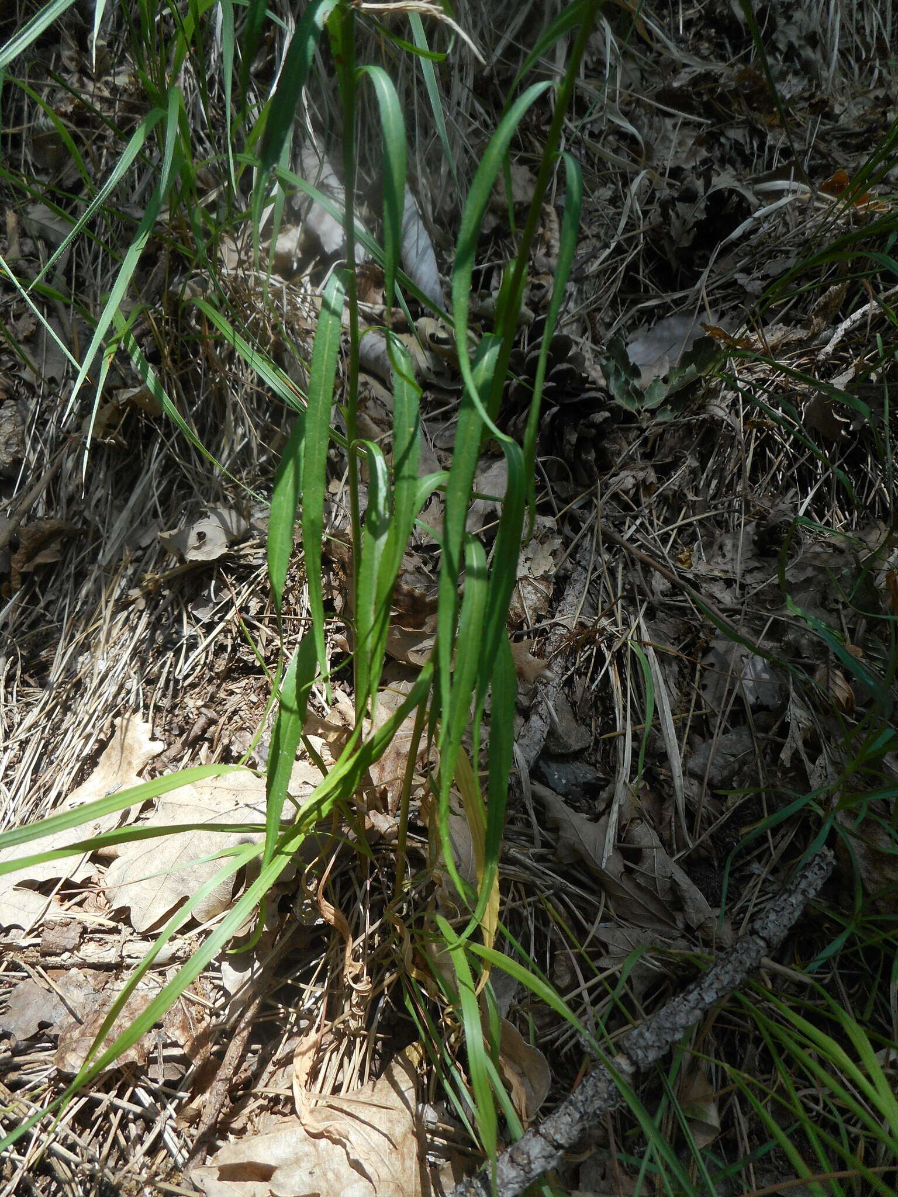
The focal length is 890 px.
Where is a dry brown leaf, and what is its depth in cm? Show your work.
Position in the image: (186, 850)
Edges: (130, 910), (258, 777)
Size in pixels = sqrt((258 - 130)^2 + (910 - 777)^2) = 185 px
Actual size ≈ 5.2 cm
Distance from the camera = focal length * actual size / size in pixels = 890 * 5.2 / 185 = 25.0 cm
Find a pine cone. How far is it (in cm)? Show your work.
Position in the image: (560, 408)
Edges: (529, 327), (590, 484)
Size in pixels = sqrt((590 - 529)^2 + (484 - 327)^2) = 168 px
Actual size ≈ 5.9 cm
Distance from the camera = focal length * actual size / size in pixels = 890 * 5.9 / 168 = 31.3 cm
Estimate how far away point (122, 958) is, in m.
0.236
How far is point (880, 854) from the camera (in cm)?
23.5
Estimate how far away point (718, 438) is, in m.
0.305
